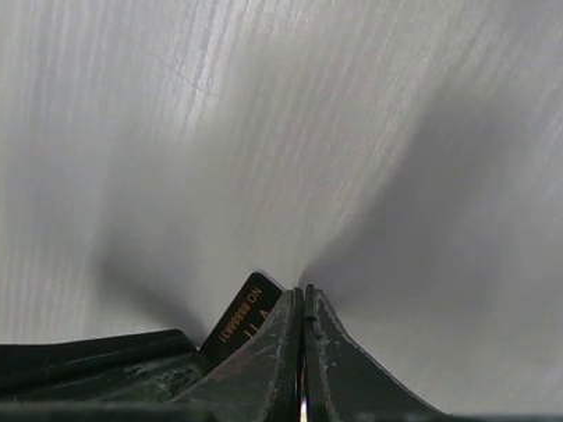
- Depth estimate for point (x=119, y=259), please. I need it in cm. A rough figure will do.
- 18 centimetres.
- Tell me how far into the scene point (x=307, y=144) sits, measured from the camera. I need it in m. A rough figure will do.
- 0.14 metres.
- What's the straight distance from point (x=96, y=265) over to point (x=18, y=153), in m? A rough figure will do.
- 0.04 metres.
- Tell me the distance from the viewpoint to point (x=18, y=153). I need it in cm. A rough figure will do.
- 18 centimetres.
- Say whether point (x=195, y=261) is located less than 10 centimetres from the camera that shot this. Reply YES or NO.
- NO.
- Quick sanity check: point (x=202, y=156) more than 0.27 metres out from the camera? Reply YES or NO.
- NO.
